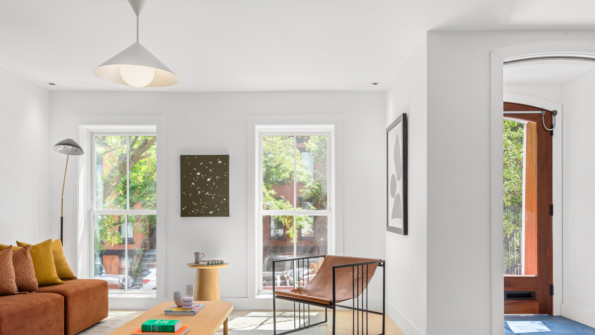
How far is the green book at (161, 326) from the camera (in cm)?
257.6
